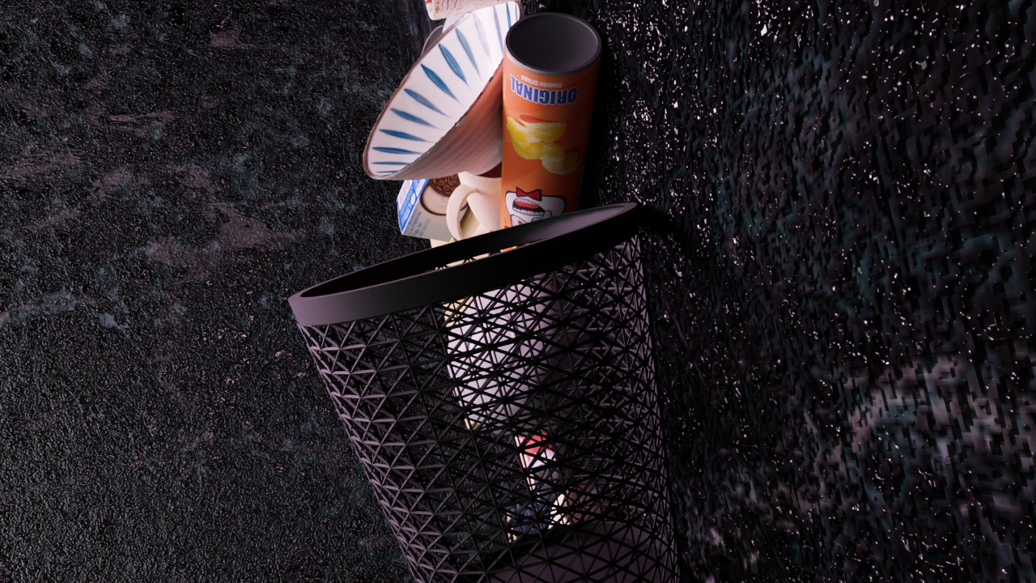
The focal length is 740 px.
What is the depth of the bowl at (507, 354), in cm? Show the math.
Edges: (537, 275), (536, 434)
Actual span across the view: about 13.2 cm
Span in the image = sqrt((537 - 536)^2 + (434 - 275)^2) = 159 px
Distance from the camera = focal length * actual span / span in the image = 740 * 13.2 / 159 = 61.4 cm
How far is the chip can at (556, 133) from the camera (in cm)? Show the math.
Edges: (553, 13), (548, 218)
Actual span across the view: about 15.3 cm
Span in the image = sqrt((553 - 548)^2 + (218 - 13)^2) = 205 px
Distance from the camera = focal length * actual span / span in the image = 740 * 15.3 / 205 = 55.2 cm
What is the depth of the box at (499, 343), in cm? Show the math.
Edges: (499, 288), (499, 425)
Actual span across the view: about 14.3 cm
Span in the image = 425 - 288 = 137 px
Distance from the camera = focal length * actual span / span in the image = 740 * 14.3 / 137 = 77.2 cm
